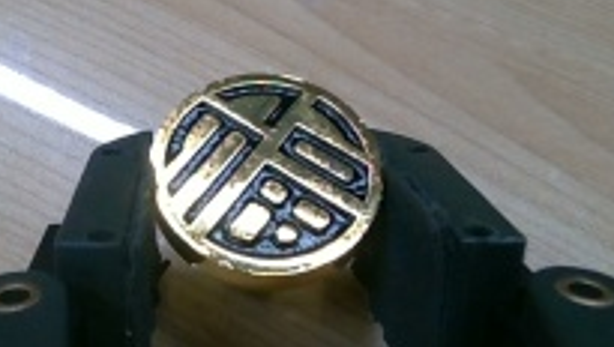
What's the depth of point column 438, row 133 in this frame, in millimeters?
It's about 136 millimeters away.

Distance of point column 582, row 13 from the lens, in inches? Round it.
Its depth is about 6 inches.

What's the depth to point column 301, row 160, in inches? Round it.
I'd estimate 3 inches.

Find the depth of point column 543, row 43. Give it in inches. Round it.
Somewhere near 6 inches.

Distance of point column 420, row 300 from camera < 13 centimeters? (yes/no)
yes

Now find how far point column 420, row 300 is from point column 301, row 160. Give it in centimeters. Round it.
That's roughly 2 centimeters.

